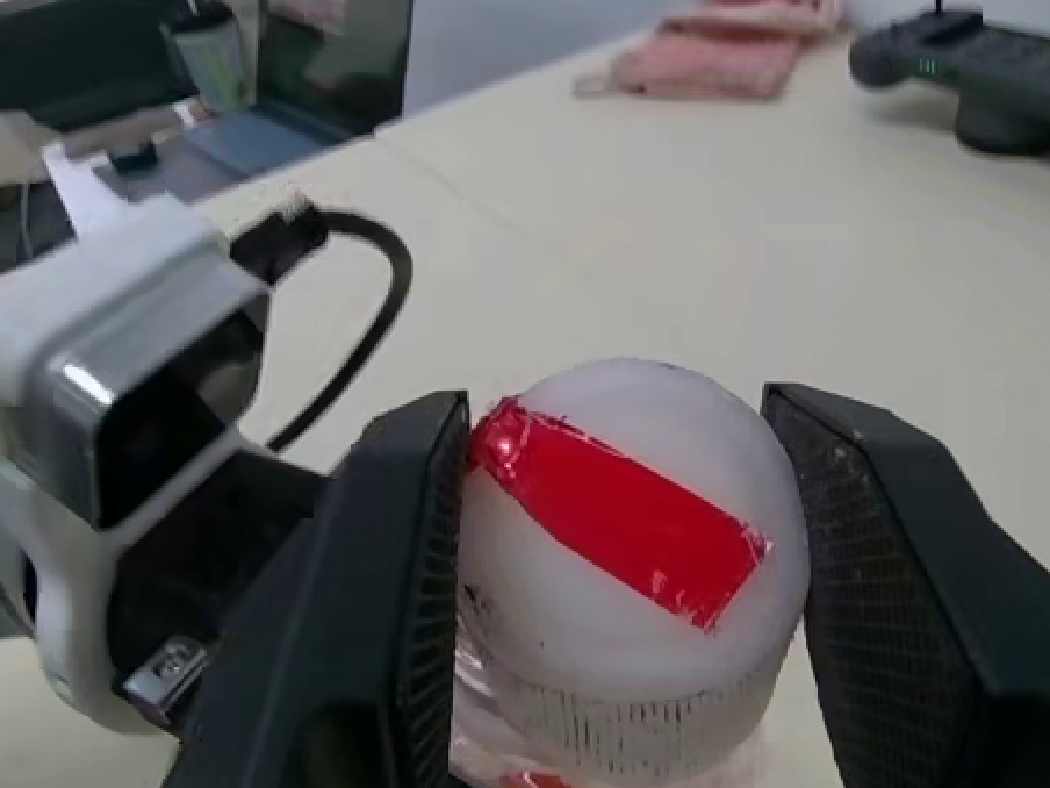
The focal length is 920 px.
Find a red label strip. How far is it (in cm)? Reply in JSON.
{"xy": [616, 512], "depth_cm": 8.3}
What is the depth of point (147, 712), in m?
0.169
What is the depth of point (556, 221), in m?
0.582
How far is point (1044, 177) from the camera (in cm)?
54.8
